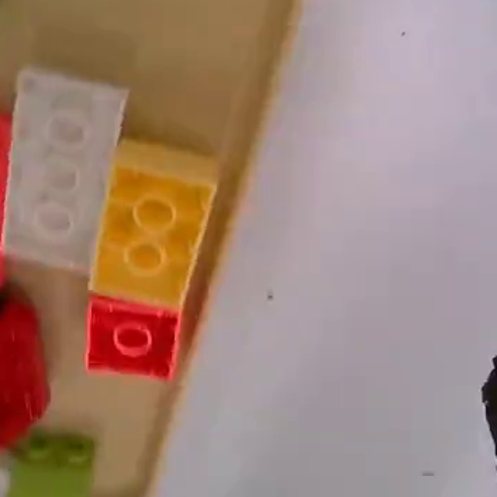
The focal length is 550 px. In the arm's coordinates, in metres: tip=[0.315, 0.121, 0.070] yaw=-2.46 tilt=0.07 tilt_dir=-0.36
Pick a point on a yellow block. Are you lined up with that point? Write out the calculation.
Yellow block: pixel (147, 218)
Where the gripper would land: (231, 183)
Gap right in the picture ~ -0.024 m
Gap up in the picture ~ -0.002 m
Picture right, in the arm's axes = (cos(yaw), sin(yaw)) = (cos(-2.46), sin(-2.46)) = (-0.777, -0.630)
Picture up, in the arm's axes = (-sin(yaw), cos(yaw)) = (0.630, -0.777)
Move = gap right * picture right + gap up * picture up = -0.024 * (-0.777, -0.630) + (-0.002) * (0.630, -0.777) = (0.017, 0.017) m
New position = tip + move = (0.315, 0.121) + (0.017, 0.017) = (0.332, 0.138) m
Distance to move = sqrt(0.017**2 + 0.017**2) = 0.024 m
Lined up (within 0.02 m)? 0.024 >= 0.02, so no
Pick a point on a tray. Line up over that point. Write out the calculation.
Tray: pixel (182, 57)
Where the gripper would land: (231, 183)
Gap right in the picture ~ -0.014 m
Gap up in the picture ~ 0.041 m
Picture right, in the arm's axes = (cos(yaw), sin(yaw)) = (cos(-2.46), sin(-2.46)) = (-0.777, -0.630)
Picture up, in the arm's axes = (-sin(yaw), cos(yaw)) = (0.630, -0.777)
Move = gap right * picture right + gap up * picture up = -0.014 * (-0.777, -0.630) + 0.041 * (0.630, -0.777) = (0.037, -0.023) m
New position = tip + move = (0.315, 0.121) + (0.037, -0.023) = (0.352, 0.098) m
Distance to move = sqrt(0.037**2 + (-0.023)**2) = 0.044 m
Lined up already (within 0.02 m)? 0.044 >= 0.02, so no
